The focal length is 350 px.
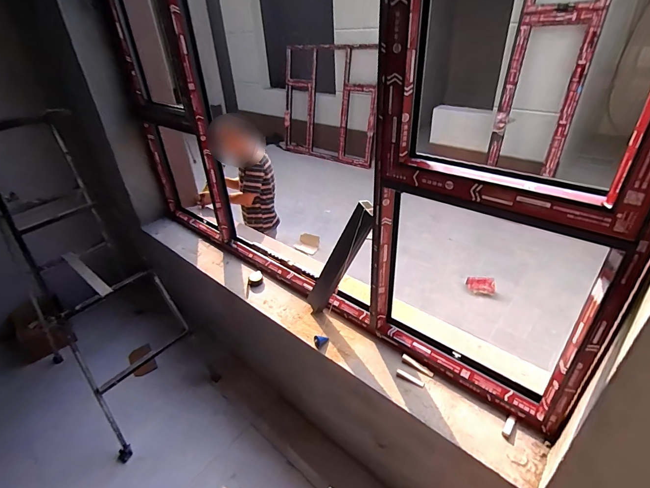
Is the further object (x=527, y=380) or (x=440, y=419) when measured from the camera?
(x=527, y=380)

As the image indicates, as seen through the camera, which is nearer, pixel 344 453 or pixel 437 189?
pixel 437 189

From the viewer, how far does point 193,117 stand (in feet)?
5.31

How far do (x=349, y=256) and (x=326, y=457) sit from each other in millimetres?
985

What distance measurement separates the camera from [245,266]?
1.83 m

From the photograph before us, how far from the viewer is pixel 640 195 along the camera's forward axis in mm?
681

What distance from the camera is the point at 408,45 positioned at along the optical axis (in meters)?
0.85

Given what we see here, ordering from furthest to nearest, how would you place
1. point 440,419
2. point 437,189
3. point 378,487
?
point 378,487
point 440,419
point 437,189

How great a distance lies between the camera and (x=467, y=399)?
3.904ft

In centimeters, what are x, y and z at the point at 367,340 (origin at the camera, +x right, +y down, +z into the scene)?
(16.9, 38.3, 141.6)

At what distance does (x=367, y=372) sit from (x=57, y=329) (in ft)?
5.93

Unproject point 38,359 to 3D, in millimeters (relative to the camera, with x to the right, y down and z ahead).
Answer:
(-1647, 664, 1995)

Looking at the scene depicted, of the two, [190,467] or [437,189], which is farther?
[190,467]

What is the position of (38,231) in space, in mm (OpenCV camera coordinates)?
(-1082, -47, 1300)

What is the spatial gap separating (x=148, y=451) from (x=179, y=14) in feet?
6.46

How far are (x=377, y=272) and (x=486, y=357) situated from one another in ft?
1.72

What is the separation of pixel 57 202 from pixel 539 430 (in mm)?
1979

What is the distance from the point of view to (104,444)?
1.61 meters

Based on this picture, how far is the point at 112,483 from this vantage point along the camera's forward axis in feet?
4.91

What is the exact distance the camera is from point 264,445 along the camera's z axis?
1698mm

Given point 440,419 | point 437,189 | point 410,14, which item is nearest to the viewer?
point 410,14

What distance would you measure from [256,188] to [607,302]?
2.11 metres

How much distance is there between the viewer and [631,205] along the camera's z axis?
0.70m
